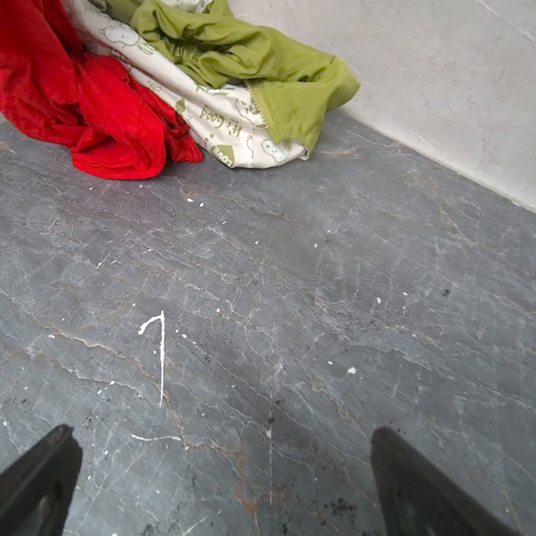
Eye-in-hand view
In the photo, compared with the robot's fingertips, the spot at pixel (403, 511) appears lower.
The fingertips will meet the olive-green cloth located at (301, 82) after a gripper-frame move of 81 mm right, 108 mm up and 282 mm forward.
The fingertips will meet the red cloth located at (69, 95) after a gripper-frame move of 141 mm left, 96 mm up and 257 mm forward.
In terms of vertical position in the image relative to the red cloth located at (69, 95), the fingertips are further down.
